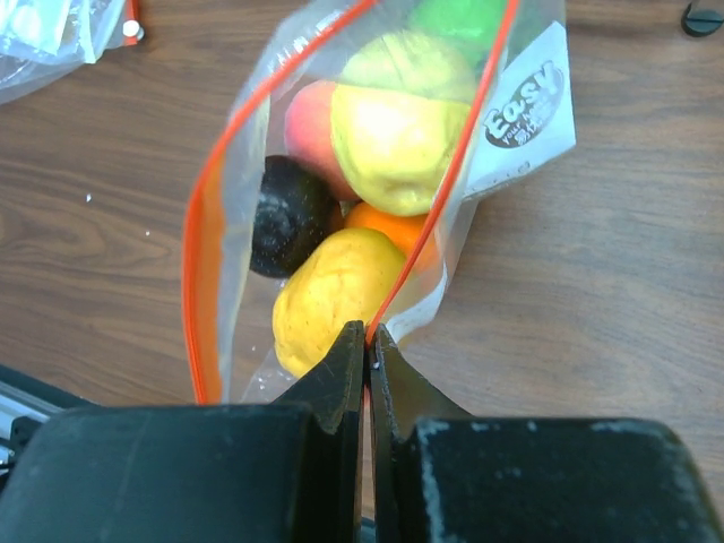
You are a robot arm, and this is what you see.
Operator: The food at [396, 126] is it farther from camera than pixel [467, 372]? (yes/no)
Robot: No.
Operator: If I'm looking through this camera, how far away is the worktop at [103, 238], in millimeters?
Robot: Maybe 458 mm.
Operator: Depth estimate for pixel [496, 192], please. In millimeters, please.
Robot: Looks like 326 mm.
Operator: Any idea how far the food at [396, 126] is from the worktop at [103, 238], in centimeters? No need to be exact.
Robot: The distance is about 40 cm.
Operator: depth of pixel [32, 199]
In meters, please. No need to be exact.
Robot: Approximately 0.49 m.
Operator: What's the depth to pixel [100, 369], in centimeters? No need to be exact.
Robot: 47 cm from the camera.
